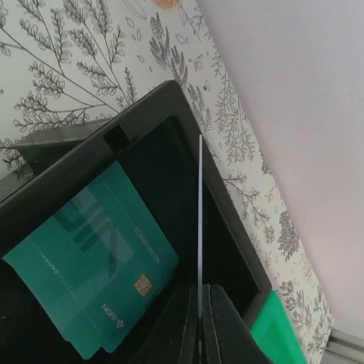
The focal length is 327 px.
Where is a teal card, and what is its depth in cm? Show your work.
Pixel: (93, 273)
Endpoints: (47, 313), (155, 221)
Apparent span = sqrt((155 - 47)^2 + (313 - 221)^2) = 142 px
Actual span ≈ 6.7 cm
Distance from the camera = focal length * actual span / apparent span = 327 * 6.7 / 142 = 15.4 cm
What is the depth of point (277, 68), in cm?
24.4
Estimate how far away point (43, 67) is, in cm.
16.0
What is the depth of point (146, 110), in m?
0.108
